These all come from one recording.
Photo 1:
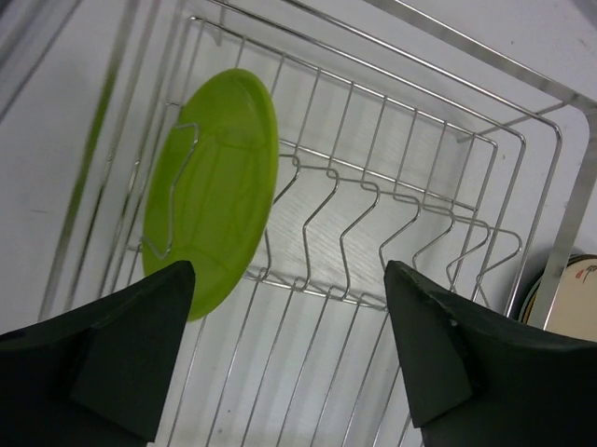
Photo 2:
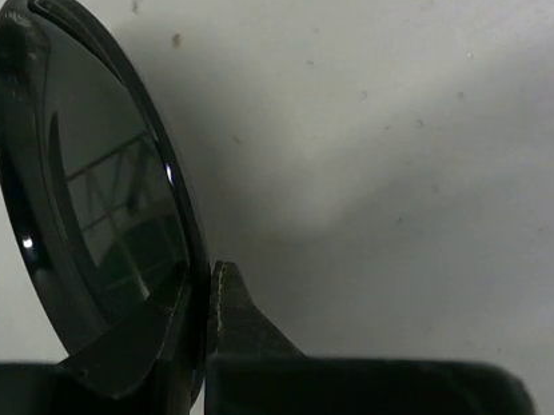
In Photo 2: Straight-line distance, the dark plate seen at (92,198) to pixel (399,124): 0.108 m.
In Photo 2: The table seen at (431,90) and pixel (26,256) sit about 0.162 m from each other.
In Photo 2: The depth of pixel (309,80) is 0.170 m.
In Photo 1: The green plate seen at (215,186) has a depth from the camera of 0.194 m.
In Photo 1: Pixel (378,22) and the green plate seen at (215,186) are 0.227 m apart.
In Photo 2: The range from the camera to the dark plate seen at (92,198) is 0.184 m.
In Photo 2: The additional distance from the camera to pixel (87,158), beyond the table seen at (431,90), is 0.029 m.
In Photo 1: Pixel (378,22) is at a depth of 0.317 m.
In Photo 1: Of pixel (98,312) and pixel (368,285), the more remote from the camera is pixel (368,285).
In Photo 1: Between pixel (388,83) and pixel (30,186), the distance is 0.296 m.
